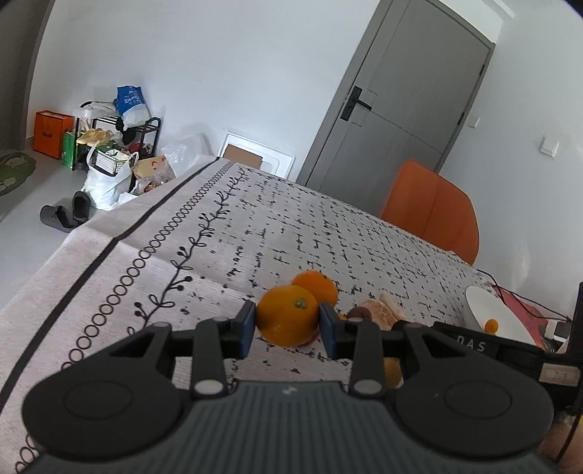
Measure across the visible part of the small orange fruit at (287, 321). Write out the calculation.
Real size ≈ 3.1 cm
Edges: (287, 286), (287, 347)
Size in pixels = 347 - 286 = 61 px
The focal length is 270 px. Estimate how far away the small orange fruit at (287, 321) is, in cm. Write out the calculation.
Distance from the camera = focal length · real size / size in pixels = 270 · 3.1 / 61 = 13.7 cm
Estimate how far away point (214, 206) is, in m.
0.336
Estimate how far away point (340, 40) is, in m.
1.301
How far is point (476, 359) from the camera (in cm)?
6.1
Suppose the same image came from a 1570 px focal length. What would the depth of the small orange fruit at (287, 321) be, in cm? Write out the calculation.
Distance from the camera = focal length · real size / size in pixels = 1570 · 3.1 / 61 = 79.8 cm
